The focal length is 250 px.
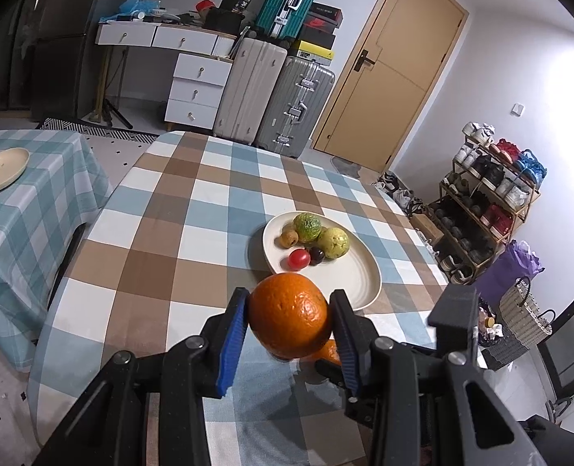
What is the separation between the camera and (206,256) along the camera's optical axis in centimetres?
35.7

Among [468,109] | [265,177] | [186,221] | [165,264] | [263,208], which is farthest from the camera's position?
[468,109]

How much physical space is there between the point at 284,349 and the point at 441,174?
8.693 feet

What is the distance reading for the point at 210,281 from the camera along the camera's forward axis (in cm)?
32.8

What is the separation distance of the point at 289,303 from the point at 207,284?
25.1 cm

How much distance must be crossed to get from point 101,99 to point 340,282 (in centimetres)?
220.7

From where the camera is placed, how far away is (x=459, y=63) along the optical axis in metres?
1.83

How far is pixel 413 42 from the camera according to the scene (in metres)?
1.78

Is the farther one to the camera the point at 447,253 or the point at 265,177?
the point at 447,253

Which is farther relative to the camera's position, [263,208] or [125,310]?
[263,208]

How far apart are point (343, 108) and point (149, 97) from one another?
1939mm

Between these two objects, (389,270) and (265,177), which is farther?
(265,177)

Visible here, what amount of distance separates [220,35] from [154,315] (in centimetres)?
174.2

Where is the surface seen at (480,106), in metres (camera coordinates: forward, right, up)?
(1.661, 1.892, 1.235)

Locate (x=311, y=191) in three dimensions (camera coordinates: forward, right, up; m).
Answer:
(0.632, 0.061, 0.107)

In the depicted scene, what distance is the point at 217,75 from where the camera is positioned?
4.605 ft

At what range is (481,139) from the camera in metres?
1.39

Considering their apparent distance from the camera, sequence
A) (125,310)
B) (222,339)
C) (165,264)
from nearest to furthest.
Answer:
(222,339)
(125,310)
(165,264)

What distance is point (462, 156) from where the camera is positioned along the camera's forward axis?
61.50 inches

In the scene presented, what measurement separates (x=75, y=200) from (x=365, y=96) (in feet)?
8.37

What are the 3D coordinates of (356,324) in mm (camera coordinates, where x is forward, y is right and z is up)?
(84, 25, -33)

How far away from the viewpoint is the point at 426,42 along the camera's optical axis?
1.76m

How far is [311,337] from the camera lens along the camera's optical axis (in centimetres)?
9.5
